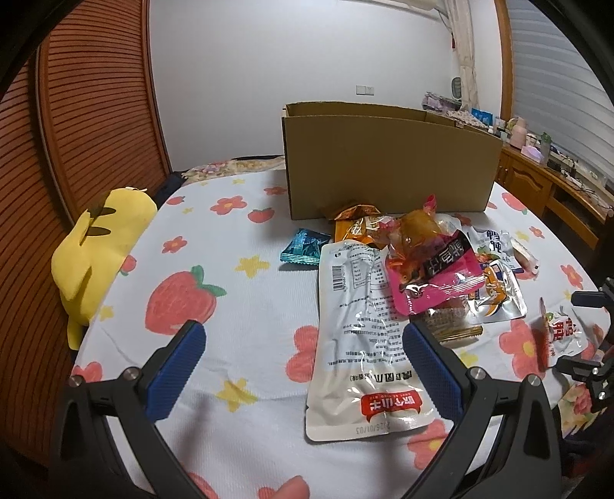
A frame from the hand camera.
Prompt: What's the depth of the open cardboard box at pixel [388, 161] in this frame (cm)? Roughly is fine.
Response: ~23 cm.

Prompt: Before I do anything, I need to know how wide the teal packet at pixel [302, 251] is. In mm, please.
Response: ~31 mm.

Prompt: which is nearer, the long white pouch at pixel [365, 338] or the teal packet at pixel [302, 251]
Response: The long white pouch.

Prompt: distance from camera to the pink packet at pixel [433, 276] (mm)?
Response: ~158 mm.

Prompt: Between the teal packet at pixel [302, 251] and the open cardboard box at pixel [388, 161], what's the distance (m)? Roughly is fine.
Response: ~0.14 m.

